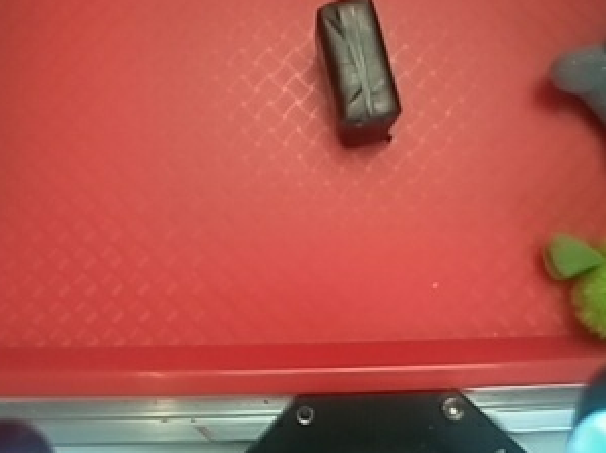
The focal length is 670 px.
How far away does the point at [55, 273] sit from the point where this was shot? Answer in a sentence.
I'd estimate 28 cm.
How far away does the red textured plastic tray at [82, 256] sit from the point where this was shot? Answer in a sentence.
I'd estimate 28 cm.
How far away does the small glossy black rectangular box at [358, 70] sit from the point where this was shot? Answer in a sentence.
I'd estimate 24 cm.
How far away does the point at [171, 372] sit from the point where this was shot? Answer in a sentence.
I'd estimate 27 cm.
